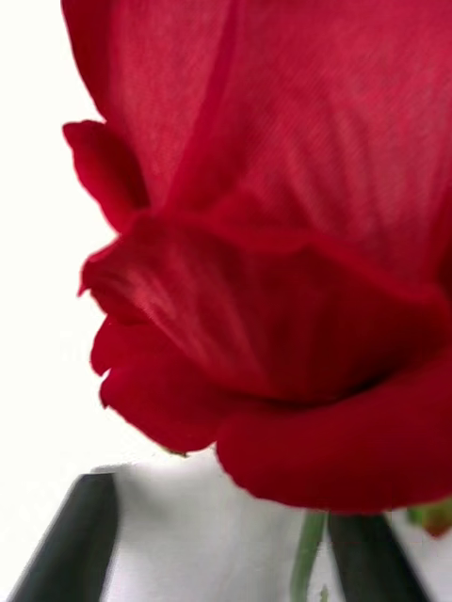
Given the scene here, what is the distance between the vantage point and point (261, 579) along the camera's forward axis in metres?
0.113

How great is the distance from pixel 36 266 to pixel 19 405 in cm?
3.8

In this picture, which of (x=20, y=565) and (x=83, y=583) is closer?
(x=83, y=583)

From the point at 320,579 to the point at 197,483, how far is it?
0.169 ft

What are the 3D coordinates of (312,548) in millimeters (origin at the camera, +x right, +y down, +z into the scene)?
(27, 77, 113)

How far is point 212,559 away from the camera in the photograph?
11.0 centimetres

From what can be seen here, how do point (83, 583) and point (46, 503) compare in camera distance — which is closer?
point (83, 583)

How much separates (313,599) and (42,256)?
0.131 metres

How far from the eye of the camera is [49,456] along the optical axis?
101 mm

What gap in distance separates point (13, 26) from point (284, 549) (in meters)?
0.160

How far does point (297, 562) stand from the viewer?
0.371 ft

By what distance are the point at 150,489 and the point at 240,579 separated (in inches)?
1.56

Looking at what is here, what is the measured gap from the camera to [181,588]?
0.110 meters

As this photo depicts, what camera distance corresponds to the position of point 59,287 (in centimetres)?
9.6

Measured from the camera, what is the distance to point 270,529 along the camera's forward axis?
0.363ft

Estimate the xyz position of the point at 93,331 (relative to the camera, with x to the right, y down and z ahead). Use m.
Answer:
(-0.035, 0.008, 0.098)

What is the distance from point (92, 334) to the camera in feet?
0.322

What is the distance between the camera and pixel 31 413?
99mm

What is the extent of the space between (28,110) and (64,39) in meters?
0.019

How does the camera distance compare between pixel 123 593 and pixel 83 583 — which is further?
pixel 123 593

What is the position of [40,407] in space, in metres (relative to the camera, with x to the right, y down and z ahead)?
(-0.050, 0.029, 0.099)
